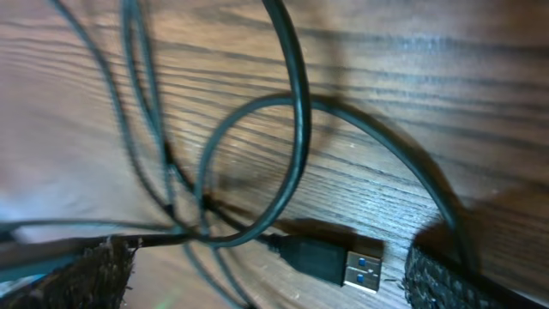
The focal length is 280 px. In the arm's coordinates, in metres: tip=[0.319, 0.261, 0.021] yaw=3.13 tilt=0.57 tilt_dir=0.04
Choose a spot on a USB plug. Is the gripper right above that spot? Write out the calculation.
USB plug: pixel (343, 262)
Going straight down, the gripper lands at: (310, 209)
Error right in the picture ≈ 0.019 m
Error up in the picture ≈ -0.014 m
Picture right, in the arm's axes = (cos(yaw), sin(yaw)) = (cos(3.13), sin(3.13)) = (-1.000, 0.012)
Picture up, in the arm's axes = (-sin(yaw), cos(yaw)) = (-0.012, -1.000)
Move = error right × picture right + error up × picture up = 0.019 × (-1.000, 0.012) + (-0.014) × (-0.012, -1.000) = (-0.019, 0.014) m
Target = tip + move = (0.319, 0.261) + (-0.019, 0.014) = (0.300, 0.275) m
Distance to move = √((-0.019)² + 0.014²) = 0.024 m
Lined up (within 0.02 m)? 0.024 ≥ 0.02, so no
